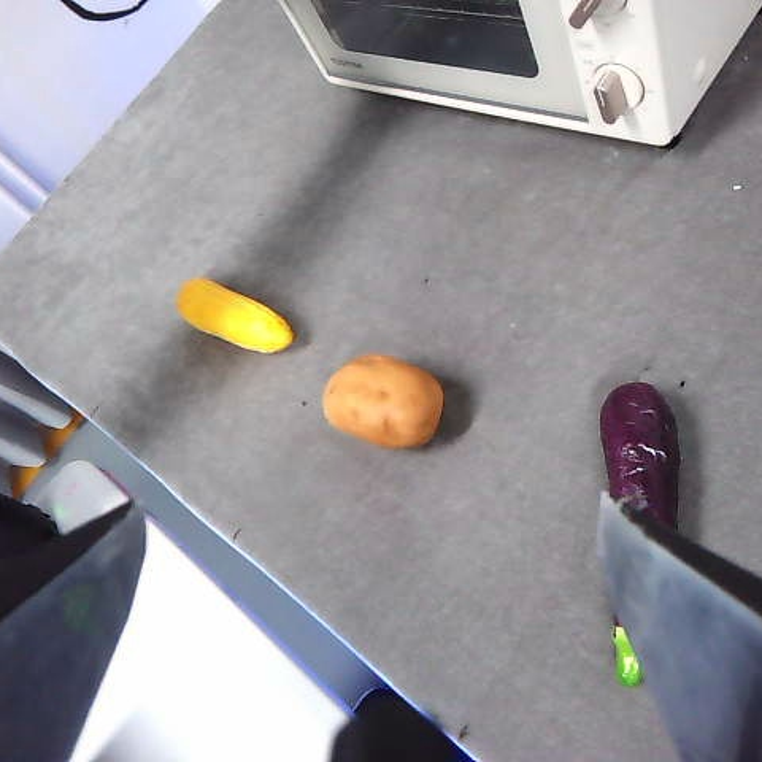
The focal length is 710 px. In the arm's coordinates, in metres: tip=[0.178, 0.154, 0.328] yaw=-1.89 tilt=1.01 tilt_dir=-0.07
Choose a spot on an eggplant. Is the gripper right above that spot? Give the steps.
Eggplant: pixel (640, 453)
Going straight down, the gripper lands at: (589, 742)
Gap right in the image ≈ 0.055 m
Gap up in the image ≈ 0.137 m
Image right, in the arm's axes = (cos(yaw), sin(yaw)) = (cos(-1.89), sin(-1.89)) = (-0.314, -0.949)
Image up, in the arm's axes = (-sin(yaw), cos(yaw)) = (0.949, -0.314)
Move = gap right × image right + gap up × image up = 0.055 × (-0.314, -0.949) + 0.137 × (0.949, -0.314) = (0.113, -0.095) m
Target = tip + move = (0.178, 0.154) + (0.113, -0.095) = (0.291, 0.059) m
Distance to move = √(0.113² + (-0.095)²) = 0.148 m
Lined up (within 0.02 m)? 0.148 ≥ 0.02, so no
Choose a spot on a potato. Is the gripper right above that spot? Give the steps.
Potato: pixel (381, 402)
Going straight down, the gripper lands at: (589, 742)
Gap right in the image ≈ -0.097 m
Gap up in the image ≈ 0.199 m
Image right, in the arm's axes = (cos(yaw), sin(yaw)) = (cos(-1.89), sin(-1.89)) = (-0.314, -0.949)
Image up, in the arm's axes = (-sin(yaw), cos(yaw)) = (0.949, -0.314)
Move = gap right × image right + gap up × image up = -0.097 × (-0.314, -0.949) + 0.199 × (0.949, -0.314) = (0.219, 0.030) m
Target = tip + move = (0.178, 0.154) + (0.219, 0.030) = (0.397, 0.184) m
Distance to move = √(0.219² + 0.030²) = 0.221 m
Lined up (within 0.02 m)? 0.221 ≥ 0.02, so no
